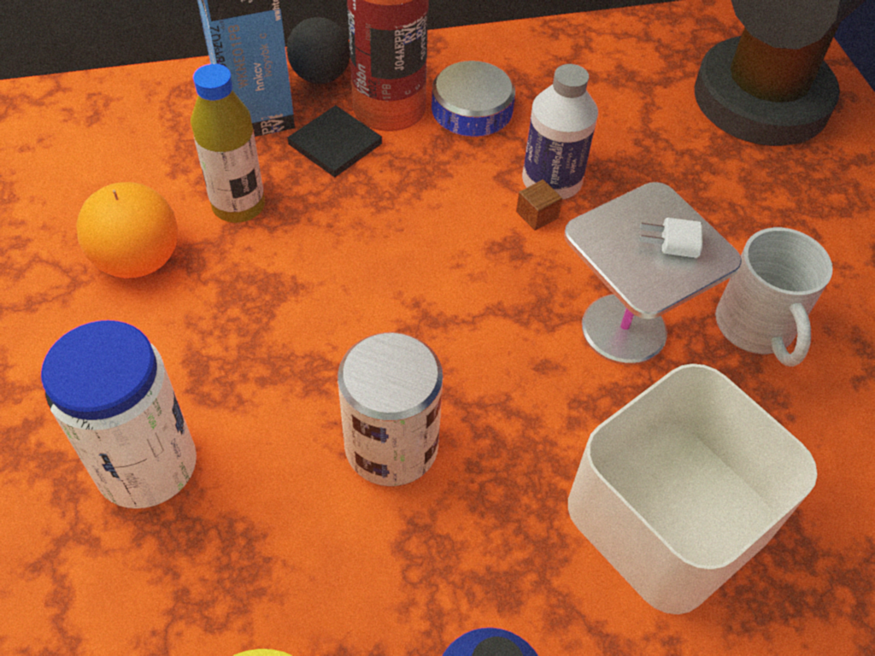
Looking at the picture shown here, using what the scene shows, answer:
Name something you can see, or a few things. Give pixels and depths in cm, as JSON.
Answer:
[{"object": "mug", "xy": [768, 307], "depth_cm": 75.4}, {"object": "tile", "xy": [335, 141], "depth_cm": 92.4}]

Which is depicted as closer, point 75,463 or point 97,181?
point 75,463

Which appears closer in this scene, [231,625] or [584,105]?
[231,625]

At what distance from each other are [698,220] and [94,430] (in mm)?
473

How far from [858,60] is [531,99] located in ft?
1.23

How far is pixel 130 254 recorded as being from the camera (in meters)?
0.78

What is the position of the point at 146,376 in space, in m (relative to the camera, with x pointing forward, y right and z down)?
(0.600, -0.188, 0.031)

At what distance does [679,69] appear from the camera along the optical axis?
1022 millimetres

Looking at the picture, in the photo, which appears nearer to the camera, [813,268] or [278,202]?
[813,268]

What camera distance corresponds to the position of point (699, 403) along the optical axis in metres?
0.72

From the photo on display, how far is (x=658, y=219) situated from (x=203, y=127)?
1.261 feet

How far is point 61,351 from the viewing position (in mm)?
608

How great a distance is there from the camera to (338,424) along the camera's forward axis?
74.9 centimetres

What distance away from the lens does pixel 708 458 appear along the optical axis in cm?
73.8

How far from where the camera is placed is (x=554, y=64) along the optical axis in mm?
1020

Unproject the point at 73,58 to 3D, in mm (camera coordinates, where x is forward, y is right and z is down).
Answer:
(1107, -435, -322)

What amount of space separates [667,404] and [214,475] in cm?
35.9

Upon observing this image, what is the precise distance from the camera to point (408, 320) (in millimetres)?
811
